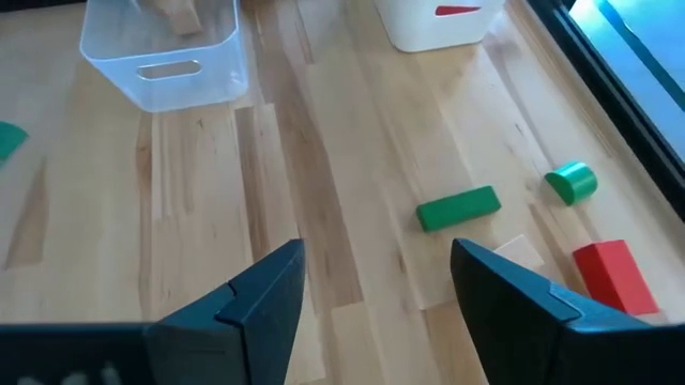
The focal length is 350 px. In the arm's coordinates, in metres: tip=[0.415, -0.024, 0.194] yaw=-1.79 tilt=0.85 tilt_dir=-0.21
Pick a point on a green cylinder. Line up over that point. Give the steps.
Green cylinder: pixel (572, 180)
Where the gripper would land: (363, 331)
Gap right in the picture ≈ 0.203 m
Gap up in the picture ≈ 0.133 m
Picture right, in the arm's axes = (cos(yaw), sin(yaw)) = (cos(-1.79), sin(-1.79)) = (-0.217, -0.976)
Picture up, in the arm's axes = (-sin(yaw), cos(yaw)) = (0.976, -0.217)
Move = gap right × picture right + gap up × picture up = 0.203 × (-0.217, -0.976) + 0.133 × (0.976, -0.217) = (0.086, -0.227) m
Goal = tip + move = (0.415, -0.024) + (0.086, -0.227) = (0.501, -0.251) m
Distance to move = √(0.086² + (-0.227)²) = 0.243 m
Lined up to begin with (within 0.02 m)? 0.243 ≥ 0.02, so no
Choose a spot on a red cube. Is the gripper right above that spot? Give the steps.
Red cube: pixel (612, 277)
Where the gripper would land: (363, 331)
Gap right in the picture ≈ 0.205 m
Gap up in the picture ≈ 0.038 m
Picture right, in the arm's axes = (cos(yaw), sin(yaw)) = (cos(-1.79), sin(-1.79)) = (-0.217, -0.976)
Picture up, in the arm's axes = (-sin(yaw), cos(yaw)) = (0.976, -0.217)
Move = gap right × picture right + gap up × picture up = 0.205 × (-0.217, -0.976) + 0.038 × (0.976, -0.217) = (-0.007, -0.208) m
Goal = tip + move = (0.415, -0.024) + (-0.007, -0.208) = (0.408, -0.232) m
Distance to move = √((-0.007)² + (-0.208)²) = 0.208 m
Lined up (within 0.02 m)? 0.208 ≥ 0.02, so no
